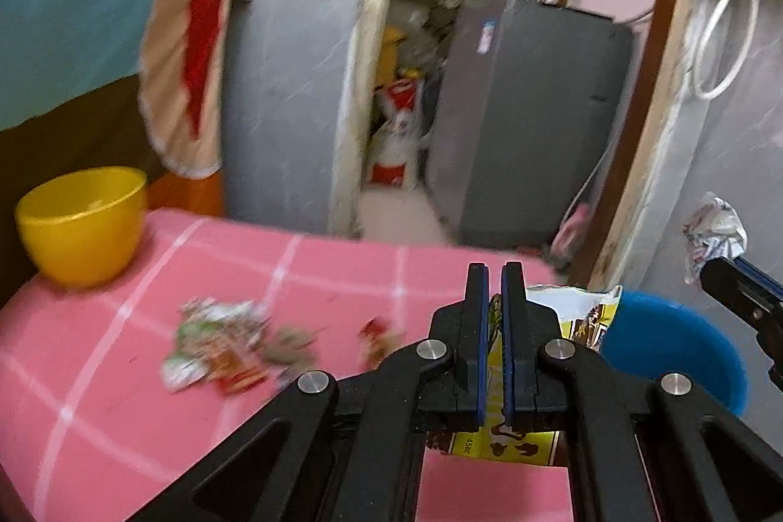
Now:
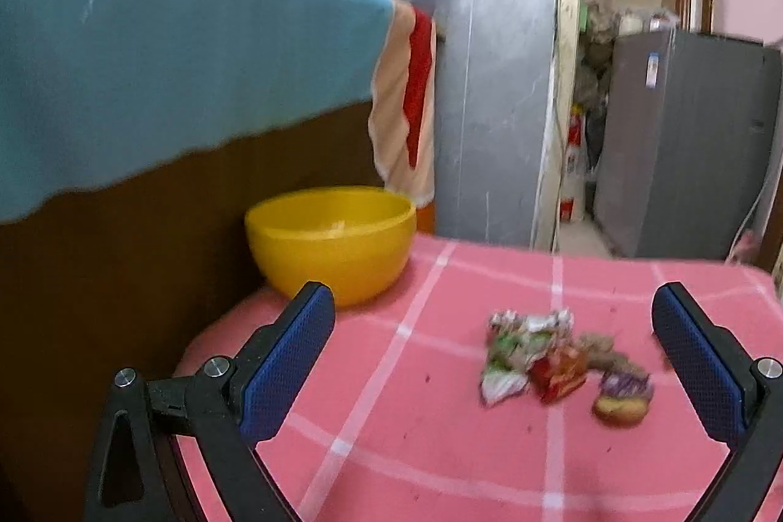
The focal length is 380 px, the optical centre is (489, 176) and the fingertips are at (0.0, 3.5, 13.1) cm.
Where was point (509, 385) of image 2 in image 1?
[186, 373]
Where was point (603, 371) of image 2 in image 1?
[284, 368]
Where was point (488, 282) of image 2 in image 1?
[215, 265]
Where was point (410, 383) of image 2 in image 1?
[115, 364]
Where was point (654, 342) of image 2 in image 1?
[359, 340]
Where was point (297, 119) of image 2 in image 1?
[55, 105]
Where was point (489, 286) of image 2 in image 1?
[214, 269]
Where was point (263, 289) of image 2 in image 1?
[37, 273]
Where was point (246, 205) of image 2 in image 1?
[21, 191]
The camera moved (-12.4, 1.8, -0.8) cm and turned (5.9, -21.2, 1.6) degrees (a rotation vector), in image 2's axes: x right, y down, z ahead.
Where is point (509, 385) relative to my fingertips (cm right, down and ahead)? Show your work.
Match in image 1: (186, 373)
Lens distortion: too large to triangulate
Estimated depth ≈ 19.5 cm
Right of the camera ≈ 1.1 cm
Down from the camera ≈ 12.1 cm
Offset = (right, down, depth) - fingertips = (1.1, 12.1, 19.5) - (0.0, 3.5, 13.1) = (1.1, 8.6, 6.4) cm
Is that point where the fingertips would close? no
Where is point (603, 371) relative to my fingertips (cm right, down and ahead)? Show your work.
Match in image 1: (284, 368)
Lens distortion: too large to triangulate
Estimated depth ≈ 22.3 cm
Right of the camera ≈ 7.6 cm
Down from the camera ≈ 13.1 cm
Offset = (right, down, depth) - fingertips = (7.6, 13.1, 22.3) - (0.0, 3.5, 13.1) = (7.6, 9.6, 9.2) cm
Is that point where the fingertips would close? no
